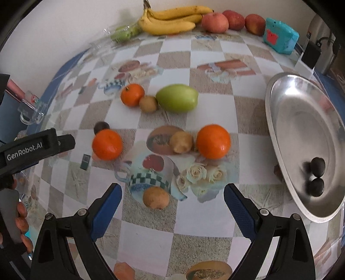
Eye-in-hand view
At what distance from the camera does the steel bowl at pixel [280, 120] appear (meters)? 0.139 m
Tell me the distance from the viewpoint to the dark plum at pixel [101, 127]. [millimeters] 166 mm
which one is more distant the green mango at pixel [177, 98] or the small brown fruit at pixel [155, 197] The green mango
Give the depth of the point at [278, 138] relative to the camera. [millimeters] 132 mm
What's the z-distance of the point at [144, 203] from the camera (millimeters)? 125 mm
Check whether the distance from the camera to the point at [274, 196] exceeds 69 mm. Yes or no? Yes
